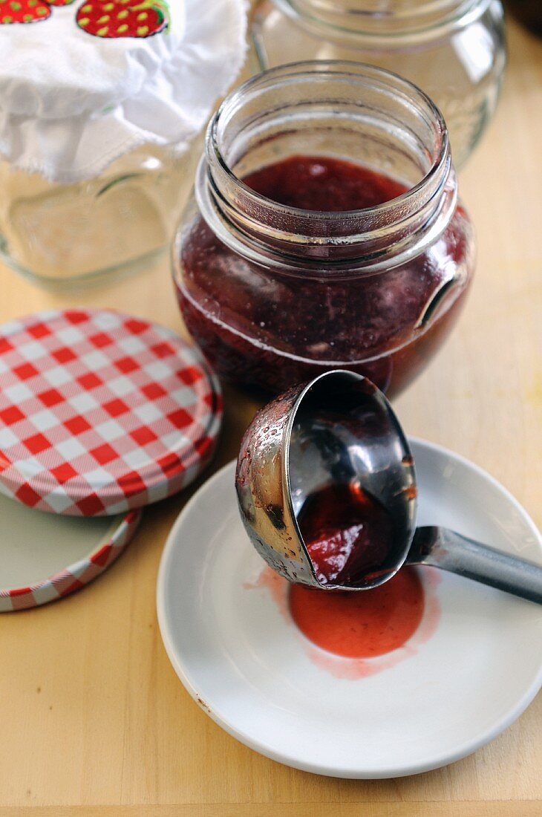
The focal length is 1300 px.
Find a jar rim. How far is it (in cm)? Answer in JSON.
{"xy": [336, 71], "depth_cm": 42.5}
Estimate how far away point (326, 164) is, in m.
0.445
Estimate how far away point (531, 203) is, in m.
0.528
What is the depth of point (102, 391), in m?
0.438
